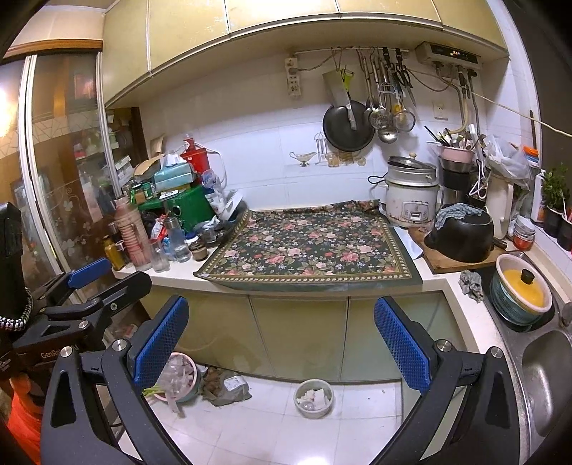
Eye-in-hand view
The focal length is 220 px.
Query: Is point 285,280 further back in the scene than point 200,214?
Result: nope
Query: does point 395,72 sit further than 30 cm away from the lens
Result: yep
Query: What's the z-distance of point 267,313 from the camera in cm?
Result: 73.1 cm
Query: Point 390,294 and point 99,171: which is further from the camera?
Result: point 99,171
Query: what depth is point 317,219 at
(Unit: cm)
Result: 101.0 cm
